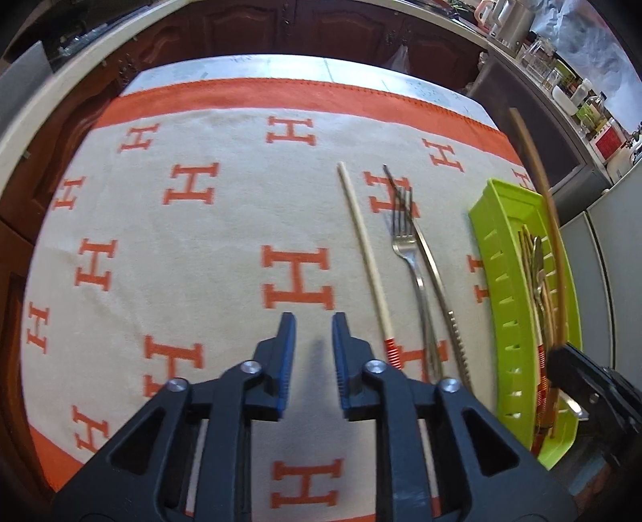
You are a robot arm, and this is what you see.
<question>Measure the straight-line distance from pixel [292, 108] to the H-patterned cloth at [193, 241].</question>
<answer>7.0 inches</answer>
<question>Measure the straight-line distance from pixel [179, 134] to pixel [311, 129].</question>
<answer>5.4 inches</answer>
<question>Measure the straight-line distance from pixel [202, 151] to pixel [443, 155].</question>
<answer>10.2 inches</answer>
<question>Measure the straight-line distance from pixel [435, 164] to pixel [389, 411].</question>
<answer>9.9 inches</answer>
